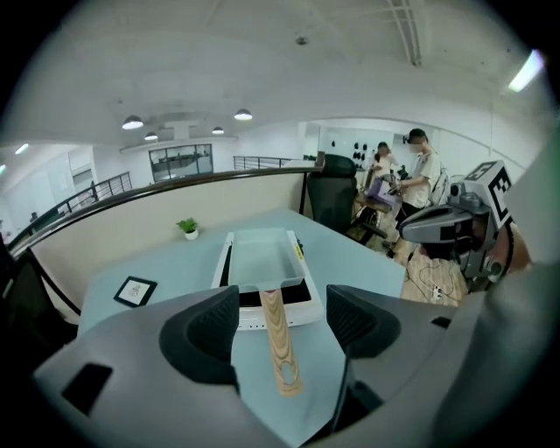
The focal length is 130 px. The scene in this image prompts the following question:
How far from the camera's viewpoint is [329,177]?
0.959 meters

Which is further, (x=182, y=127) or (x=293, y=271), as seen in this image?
(x=182, y=127)

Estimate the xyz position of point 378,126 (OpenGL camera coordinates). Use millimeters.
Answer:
(2991, 2975, -3015)

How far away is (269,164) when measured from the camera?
4.986m

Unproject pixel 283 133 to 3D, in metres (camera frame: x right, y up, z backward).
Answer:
(0.034, 3.145, -4.168)

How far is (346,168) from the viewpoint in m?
0.950

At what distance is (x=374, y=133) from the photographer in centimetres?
339.8

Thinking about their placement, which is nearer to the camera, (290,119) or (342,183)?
(342,183)

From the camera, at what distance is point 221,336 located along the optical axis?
6.3 cm

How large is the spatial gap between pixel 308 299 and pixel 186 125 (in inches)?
272.20

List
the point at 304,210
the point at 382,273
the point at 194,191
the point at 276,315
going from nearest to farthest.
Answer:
the point at 276,315
the point at 382,273
the point at 194,191
the point at 304,210

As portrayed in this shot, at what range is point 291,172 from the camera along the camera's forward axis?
905 mm

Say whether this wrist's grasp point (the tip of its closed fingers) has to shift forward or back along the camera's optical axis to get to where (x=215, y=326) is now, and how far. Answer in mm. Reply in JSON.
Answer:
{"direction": "back", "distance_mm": 50}

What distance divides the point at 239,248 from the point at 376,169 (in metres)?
2.976

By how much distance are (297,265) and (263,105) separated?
18.190 feet

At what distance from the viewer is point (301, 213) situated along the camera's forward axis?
1.168 metres

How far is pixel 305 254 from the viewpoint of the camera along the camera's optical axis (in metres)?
0.533

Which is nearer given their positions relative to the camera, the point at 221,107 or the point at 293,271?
the point at 293,271

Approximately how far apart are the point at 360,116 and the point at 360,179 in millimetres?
1942

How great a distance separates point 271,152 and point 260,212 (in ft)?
15.750

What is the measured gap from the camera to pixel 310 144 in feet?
15.113

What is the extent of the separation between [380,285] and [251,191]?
0.768 metres

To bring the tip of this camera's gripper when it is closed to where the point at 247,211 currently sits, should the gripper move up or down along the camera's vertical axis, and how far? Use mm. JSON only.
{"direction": "up", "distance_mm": 119}

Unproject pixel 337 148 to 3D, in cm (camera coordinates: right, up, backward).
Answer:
(212.9, 284.9, -449.5)

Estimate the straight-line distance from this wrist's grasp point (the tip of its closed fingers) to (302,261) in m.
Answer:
0.290

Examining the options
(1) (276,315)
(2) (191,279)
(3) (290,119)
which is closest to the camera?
(1) (276,315)

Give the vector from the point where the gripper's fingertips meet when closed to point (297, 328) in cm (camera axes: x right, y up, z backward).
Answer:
(2.9, -21.3, -16.6)
